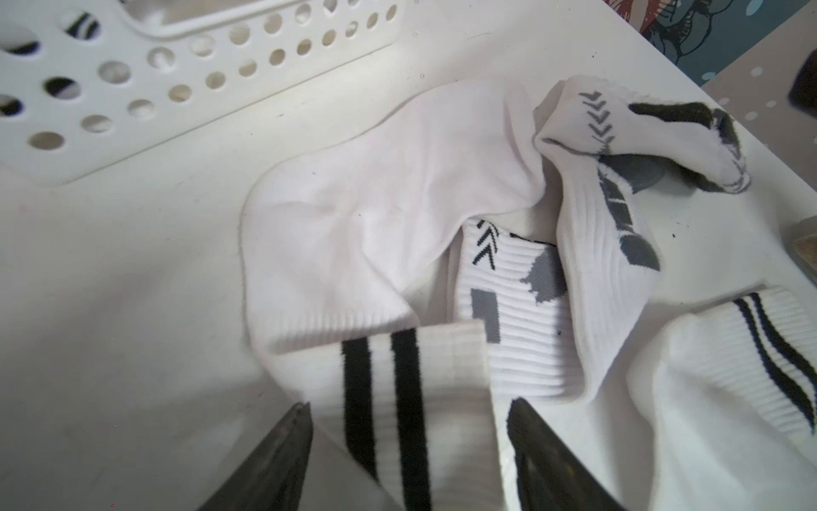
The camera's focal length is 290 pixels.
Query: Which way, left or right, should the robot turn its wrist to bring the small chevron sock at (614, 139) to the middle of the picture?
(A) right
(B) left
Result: A
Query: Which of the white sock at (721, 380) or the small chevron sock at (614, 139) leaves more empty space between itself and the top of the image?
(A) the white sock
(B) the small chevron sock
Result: A
